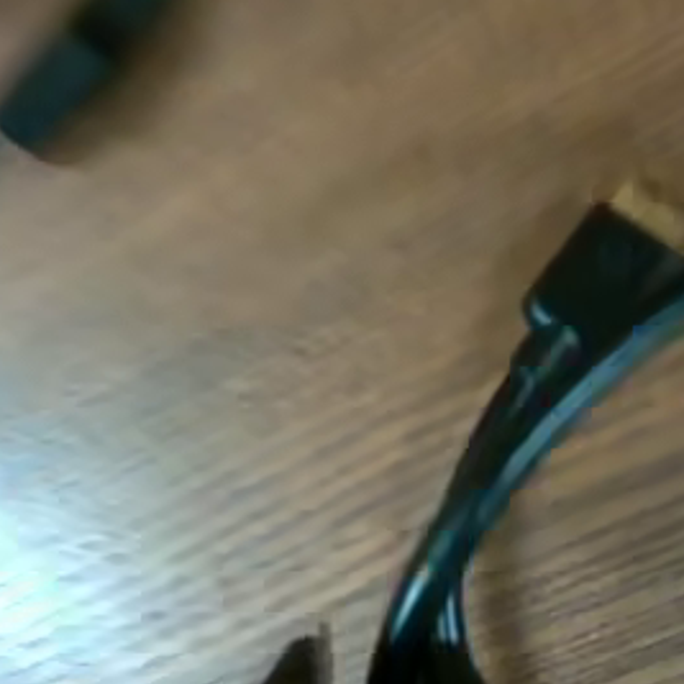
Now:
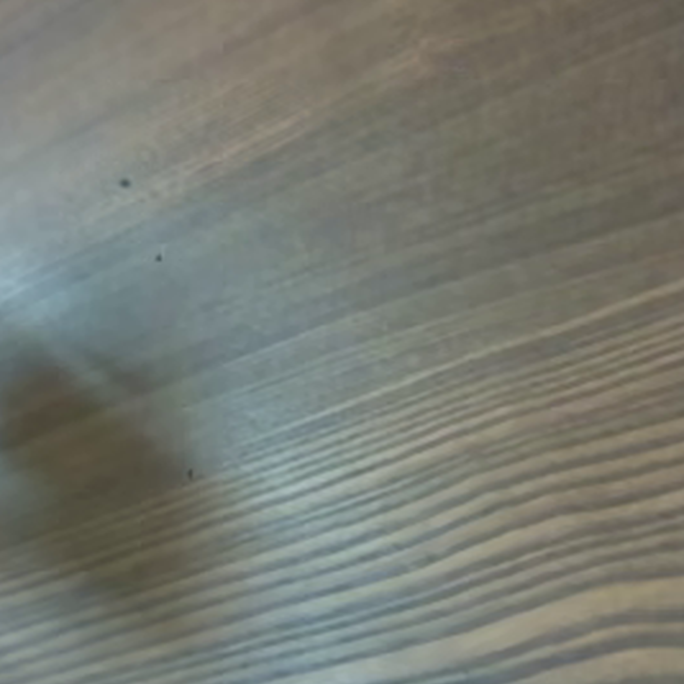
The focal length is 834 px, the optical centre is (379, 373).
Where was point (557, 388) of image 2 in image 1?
out of view
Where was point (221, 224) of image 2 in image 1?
out of view
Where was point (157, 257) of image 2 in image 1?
out of view
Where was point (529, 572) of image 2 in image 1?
out of view
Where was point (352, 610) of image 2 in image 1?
out of view
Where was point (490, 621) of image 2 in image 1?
out of view
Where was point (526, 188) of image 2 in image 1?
out of view
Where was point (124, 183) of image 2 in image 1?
out of view
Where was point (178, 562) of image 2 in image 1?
out of view
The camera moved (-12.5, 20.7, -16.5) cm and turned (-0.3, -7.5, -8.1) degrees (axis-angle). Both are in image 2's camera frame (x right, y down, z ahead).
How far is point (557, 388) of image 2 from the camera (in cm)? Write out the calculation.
In image 1: out of view, so can't triangulate
Depth ≈ 33.0 cm
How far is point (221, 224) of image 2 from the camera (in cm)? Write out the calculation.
In image 1: out of view, so can't triangulate
Depth ≈ 38.1 cm
